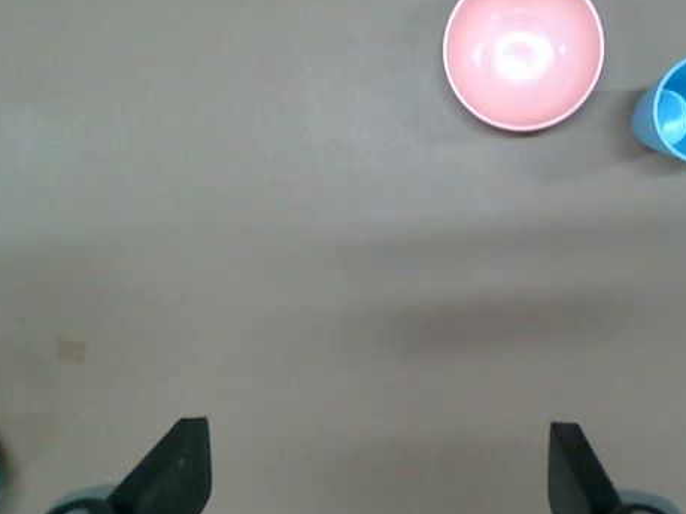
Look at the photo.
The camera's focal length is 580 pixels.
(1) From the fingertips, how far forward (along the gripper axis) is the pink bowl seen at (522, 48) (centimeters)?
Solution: 39.0 cm forward.
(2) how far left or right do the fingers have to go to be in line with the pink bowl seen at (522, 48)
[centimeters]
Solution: Close to 10.6 cm to the right.
